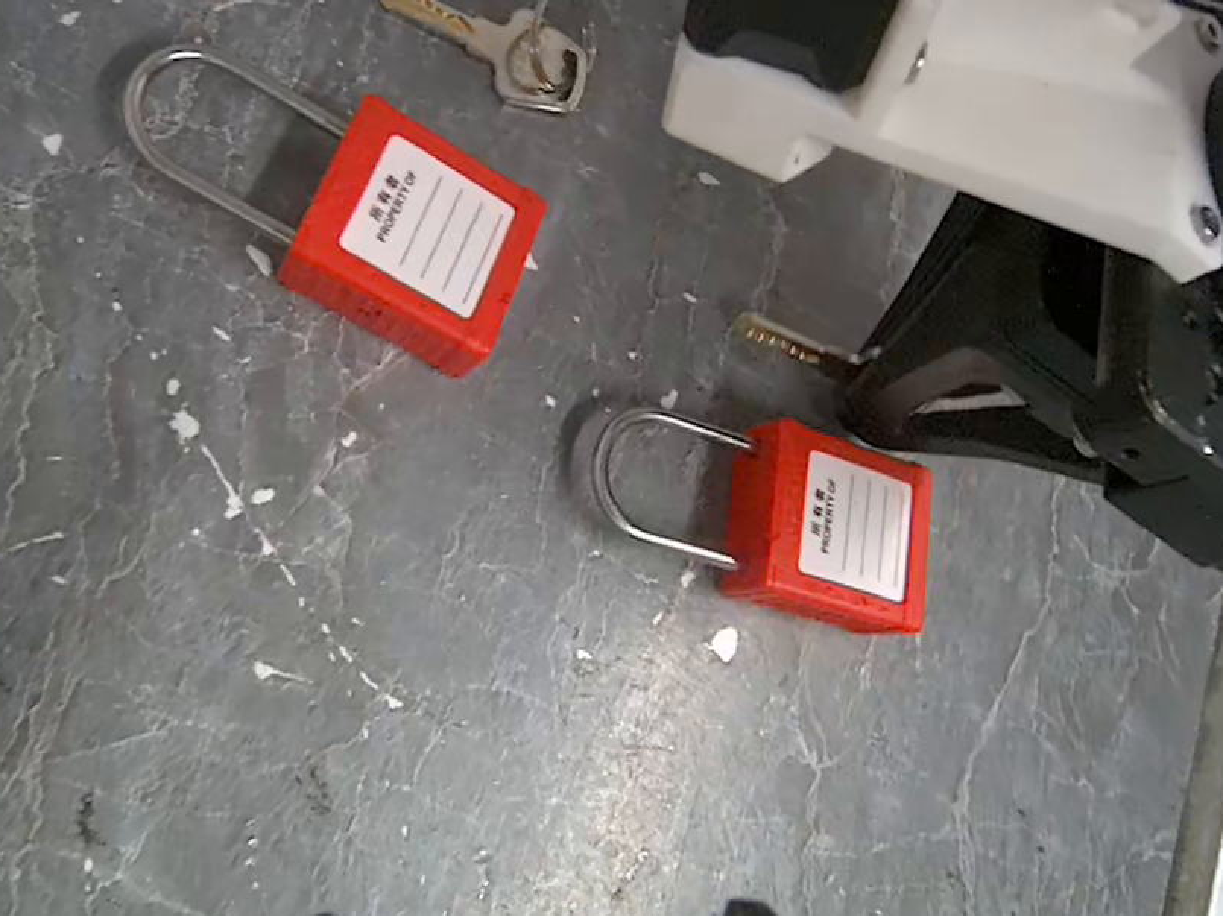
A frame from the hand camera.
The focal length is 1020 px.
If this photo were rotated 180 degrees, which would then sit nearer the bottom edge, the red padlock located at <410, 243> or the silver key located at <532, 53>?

The silver key.

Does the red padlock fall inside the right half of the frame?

No.

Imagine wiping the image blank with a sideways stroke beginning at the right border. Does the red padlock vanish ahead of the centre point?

No.

